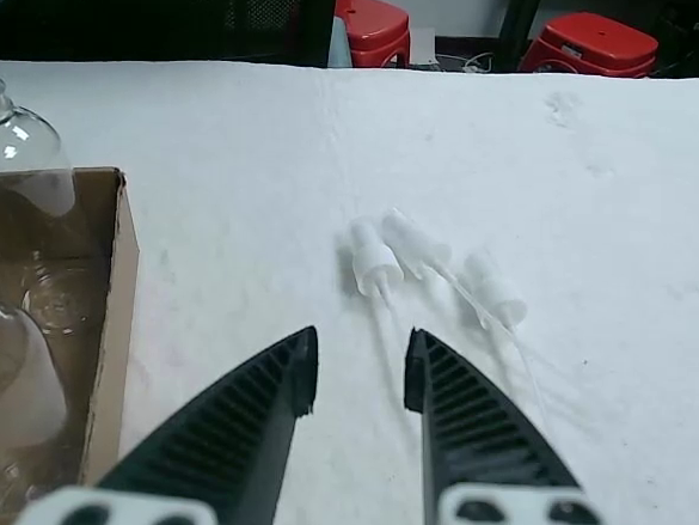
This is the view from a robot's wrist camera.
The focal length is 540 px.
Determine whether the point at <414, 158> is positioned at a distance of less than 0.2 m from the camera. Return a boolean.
false
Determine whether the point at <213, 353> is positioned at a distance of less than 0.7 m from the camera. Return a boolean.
true
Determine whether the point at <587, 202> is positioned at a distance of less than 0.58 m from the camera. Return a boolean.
true
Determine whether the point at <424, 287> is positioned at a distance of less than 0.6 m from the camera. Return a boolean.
true
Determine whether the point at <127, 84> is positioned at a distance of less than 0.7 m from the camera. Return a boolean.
true
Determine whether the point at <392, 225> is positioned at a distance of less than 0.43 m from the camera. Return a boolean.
true
